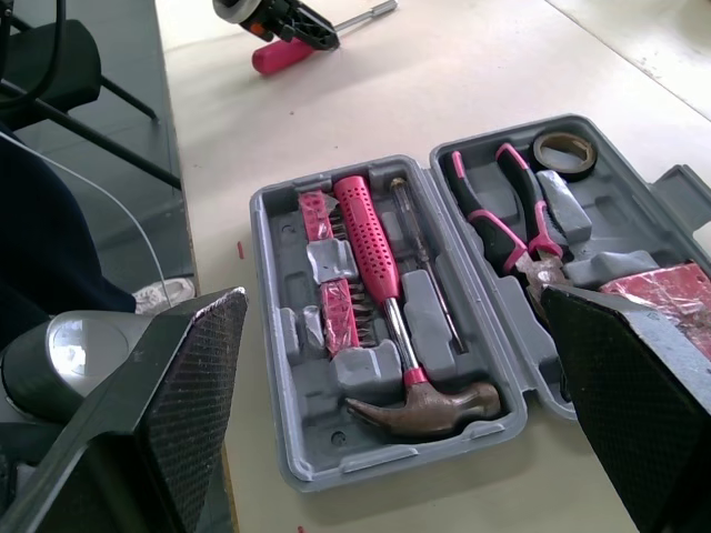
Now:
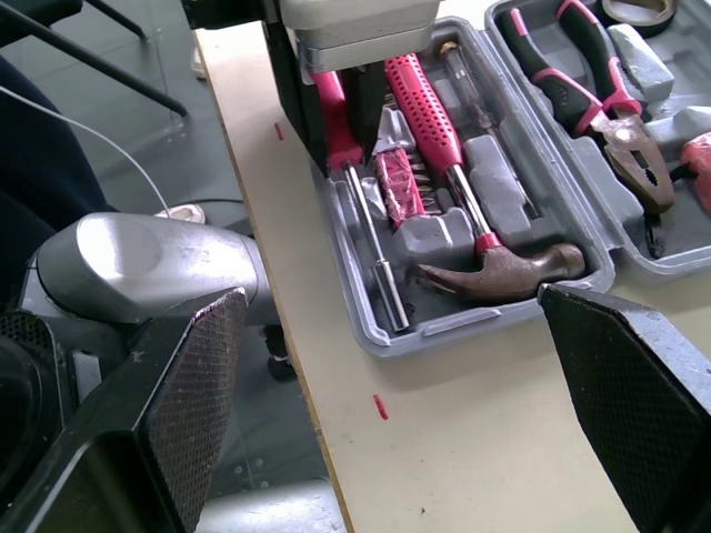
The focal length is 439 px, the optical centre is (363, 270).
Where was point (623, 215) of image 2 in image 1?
[540, 357]
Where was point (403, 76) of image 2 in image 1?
[353, 208]
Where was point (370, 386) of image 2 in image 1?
[296, 518]
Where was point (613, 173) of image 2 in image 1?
[533, 314]
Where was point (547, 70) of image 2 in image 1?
[480, 211]
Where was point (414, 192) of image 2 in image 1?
[351, 323]
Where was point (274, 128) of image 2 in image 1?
[237, 246]
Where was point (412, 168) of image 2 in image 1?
[352, 298]
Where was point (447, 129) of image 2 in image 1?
[386, 262]
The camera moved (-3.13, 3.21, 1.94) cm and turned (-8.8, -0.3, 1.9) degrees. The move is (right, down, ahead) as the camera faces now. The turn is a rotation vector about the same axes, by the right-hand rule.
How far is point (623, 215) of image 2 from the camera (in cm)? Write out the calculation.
Same point in image 1: (540, 357)
Lens distortion: small
Corrected for the turn = (540, 357) rotated by (8.8, 0.3, -1.9) degrees = (541, 283)
Disparity in x = 541 - 623 = -82 px
Pixels from centre = 541 - 363 = 178 px
Depth = (focal length · move right - pixels from centre · move ahead) / disparity = (439 · (-3.13) - 178 · 1.94) / (-82) = (-1374.07 - 345.32) / (-82) = -1719.39 / (-82) = 21.0 cm
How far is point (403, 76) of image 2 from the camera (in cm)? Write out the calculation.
Same point in image 1: (353, 208)
Lens distortion: small
Corrected for the turn = (353, 208) rotated by (8.8, 0.3, -1.9) degrees = (352, 138)
Disparity in y = 138 - 76 = 62 px
Pixels from centre = 138 - 270 = -132 px
Depth = (focal length · move down - pixels from centre · move ahead) / disparity = (439 · 3.21 - (-132) · 1.94) / 62 = (1409.19 - (-256.08)) / 62 = 1665.27 / 62 = 26.9 cm
